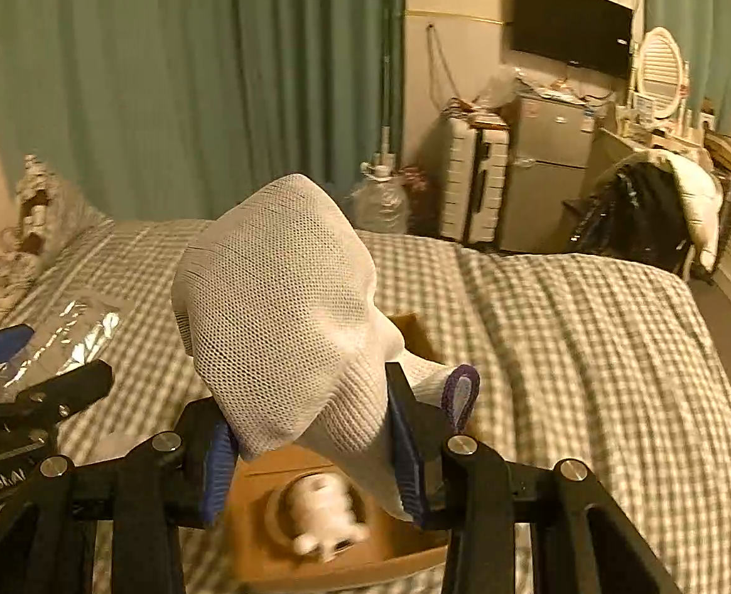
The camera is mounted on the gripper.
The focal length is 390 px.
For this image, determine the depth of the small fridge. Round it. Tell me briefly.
Somewhere near 162 cm.
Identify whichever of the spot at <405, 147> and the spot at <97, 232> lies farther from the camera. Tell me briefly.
It would be the spot at <405, 147>.
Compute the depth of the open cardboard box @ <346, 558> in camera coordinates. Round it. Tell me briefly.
It's roughly 27 cm from the lens.
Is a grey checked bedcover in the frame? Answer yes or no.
Yes.
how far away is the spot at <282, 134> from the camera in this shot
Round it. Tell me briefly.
I'd estimate 209 cm.
